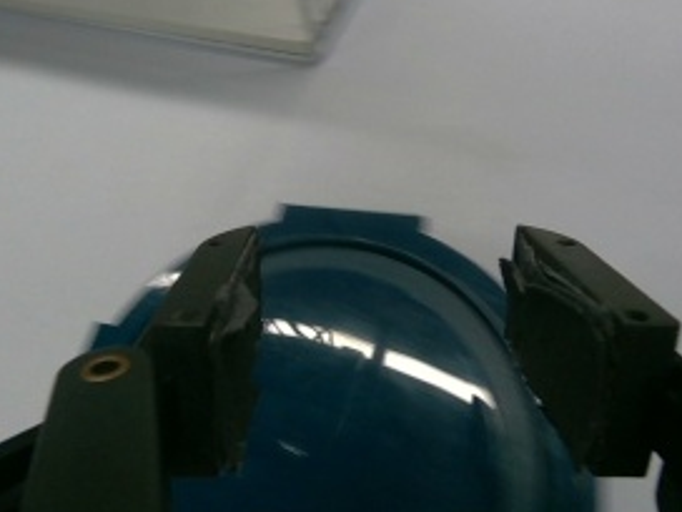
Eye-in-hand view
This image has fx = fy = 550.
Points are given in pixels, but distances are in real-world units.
direct distance pixel <628, 58>–pixel <367, 448>: 9.2 inches
direct distance the blue dome near <379, 420>–pixel <274, 465>: 1.7 inches
direct distance pixel <419, 437>–pixel <342, 21>: 9.6 inches
direct distance pixel <3, 237>–pixel <424, 420>: 9.5 inches
the blue dome near <379, 420> depth value: 8.2 inches
camera-to-pixel <3, 237> distance: 11.5 inches
pixel <342, 21> vs pixel <424, 420> farther: pixel <342, 21>
pixel <274, 465> depth (from camera): 8.3 inches
